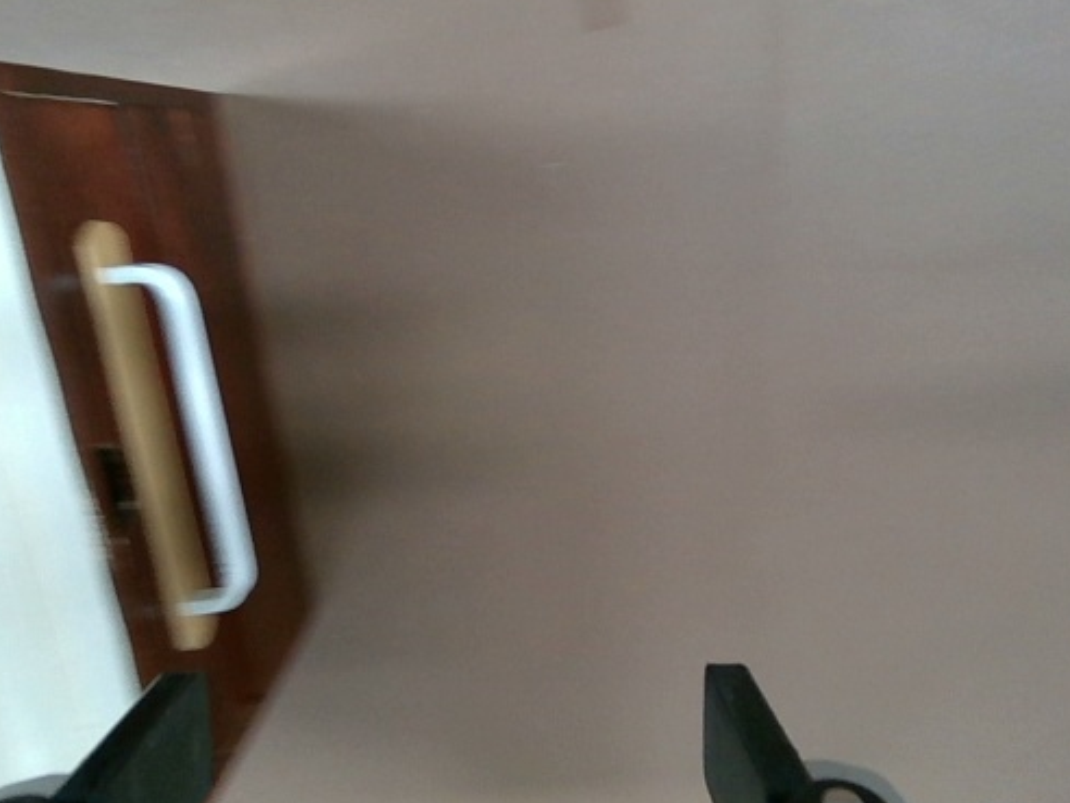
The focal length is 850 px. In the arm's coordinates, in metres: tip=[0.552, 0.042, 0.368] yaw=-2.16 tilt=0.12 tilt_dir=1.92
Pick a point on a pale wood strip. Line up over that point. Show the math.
Pale wood strip: pixel (140, 423)
Where the gripper would land: (533, 299)
Offset right in the picture ≈ -0.171 m
Offset up in the picture ≈ -0.027 m
Picture right, in the arm's axes = (cos(yaw), sin(yaw)) = (cos(-2.16), sin(-2.16)) = (-0.556, -0.831)
Picture up, in the arm's axes = (-sin(yaw), cos(yaw)) = (0.831, -0.556)
Move = offset right × picture right + offset up × picture up = -0.171 × (-0.556, -0.831) + (-0.027) × (0.831, -0.556) = (0.073, 0.157) m
New position = tip + move = (0.552, 0.042) + (0.073, 0.157) = (0.625, 0.199) m
Length of the move = √(0.073² + 0.157²) = 0.173 m
Lined up before the move (within 0.02 m)? 0.173 ≥ 0.02, so no
